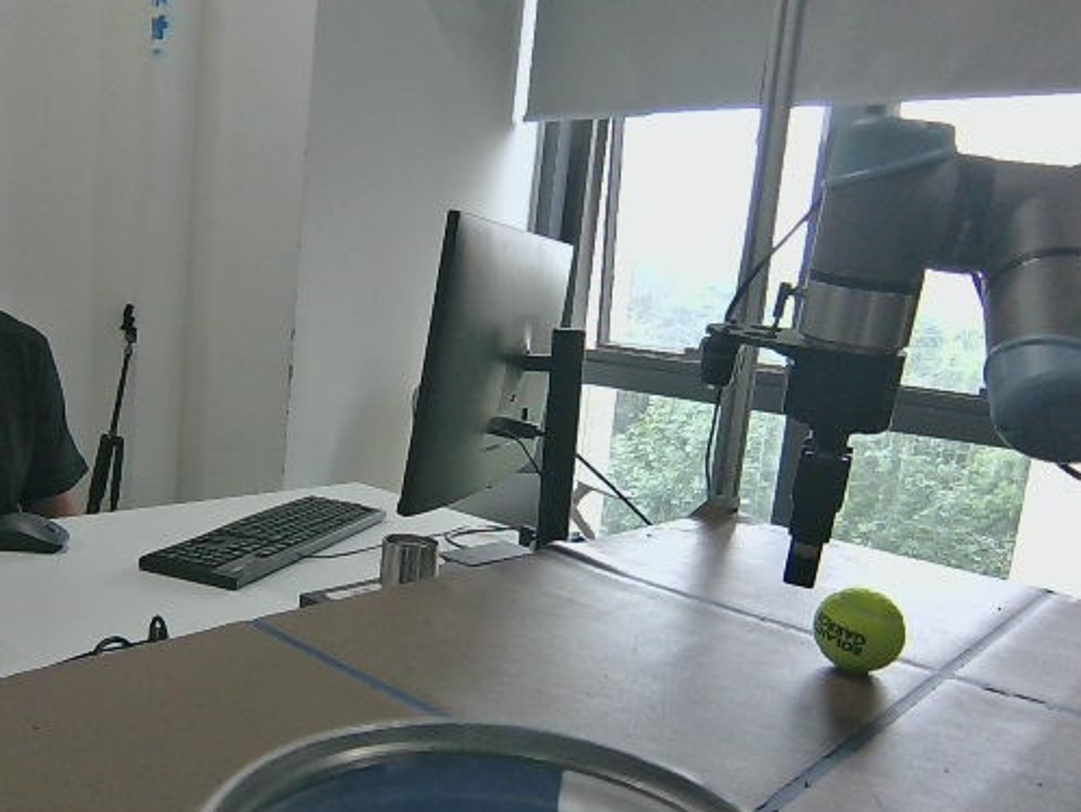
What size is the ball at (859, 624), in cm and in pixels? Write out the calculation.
Physical size ≈ 6.4 cm
Edges: (859, 589), (859, 671)
Apparent size = 671 − 589 = 82 px
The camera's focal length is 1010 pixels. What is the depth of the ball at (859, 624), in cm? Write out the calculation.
Distance from the camera = focal length × physical size ÷ apparent size = 1010 × 6.4 ÷ 82 = 78.8 cm
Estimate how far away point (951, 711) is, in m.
0.743
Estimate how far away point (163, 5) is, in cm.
250.4
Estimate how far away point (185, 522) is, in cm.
146.9
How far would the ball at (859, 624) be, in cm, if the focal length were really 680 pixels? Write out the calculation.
Distance from the camera = focal length × physical size ÷ apparent size = 680 × 6.4 ÷ 82 = 53.1 cm
